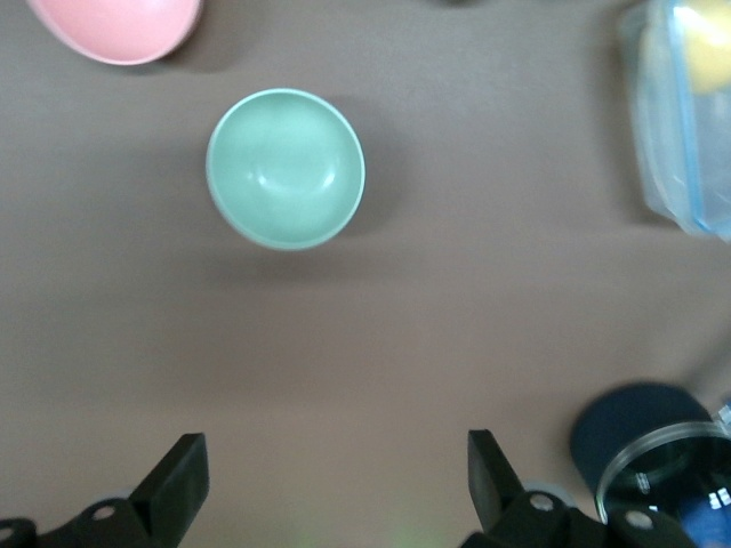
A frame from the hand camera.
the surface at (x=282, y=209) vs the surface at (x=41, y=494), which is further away surface at (x=41, y=494)
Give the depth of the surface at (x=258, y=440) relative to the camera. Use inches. 21.4
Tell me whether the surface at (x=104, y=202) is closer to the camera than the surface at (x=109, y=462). Yes
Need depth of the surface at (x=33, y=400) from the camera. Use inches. 20.7
